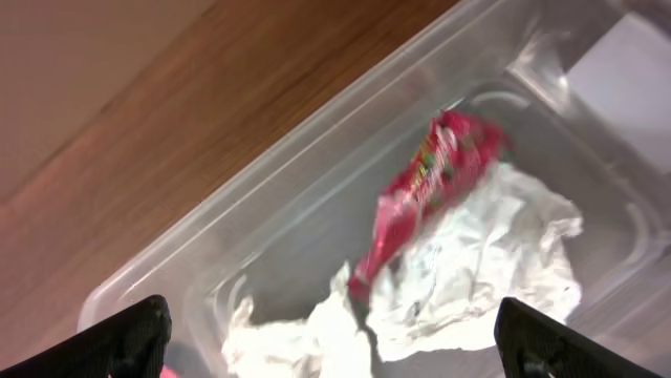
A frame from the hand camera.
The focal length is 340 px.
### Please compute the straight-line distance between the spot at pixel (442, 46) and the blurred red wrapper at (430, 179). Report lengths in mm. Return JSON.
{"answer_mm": 71}

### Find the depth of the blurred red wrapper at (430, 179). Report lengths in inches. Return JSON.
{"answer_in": 7.8}

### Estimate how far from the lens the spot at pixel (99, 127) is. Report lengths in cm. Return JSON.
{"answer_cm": 32.4}

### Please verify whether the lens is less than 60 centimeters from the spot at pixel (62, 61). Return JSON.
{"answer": true}

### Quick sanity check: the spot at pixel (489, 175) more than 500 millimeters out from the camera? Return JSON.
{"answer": false}

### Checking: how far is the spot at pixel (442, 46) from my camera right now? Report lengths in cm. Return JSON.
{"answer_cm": 17.6}

